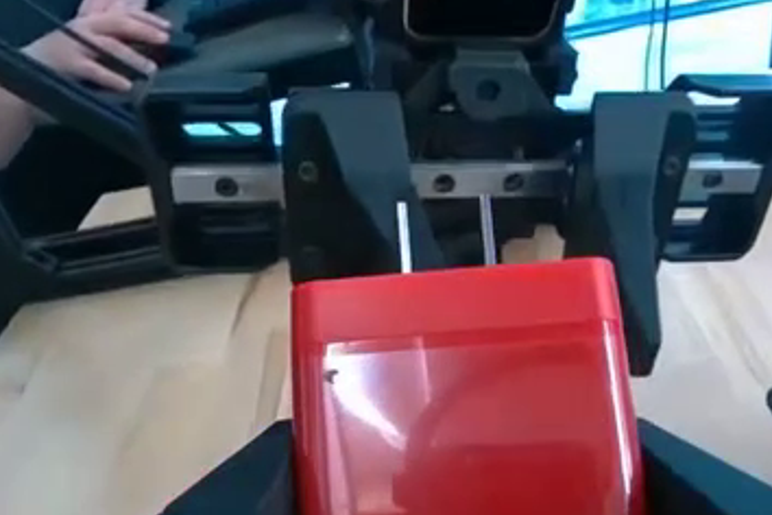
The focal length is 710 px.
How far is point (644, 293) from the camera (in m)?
0.148
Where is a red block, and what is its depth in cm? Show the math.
Position in the image: (459, 502)
Opposite edges: (297, 496), (644, 479)
Apparent size = √((644 − 297)² + (496 − 479)²) = 347 px
Real size ≈ 4.3 cm
Depth = focal length × real size / apparent size = 710 × 4.3 / 347 = 8.8 cm
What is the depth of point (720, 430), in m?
0.317
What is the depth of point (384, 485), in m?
0.088
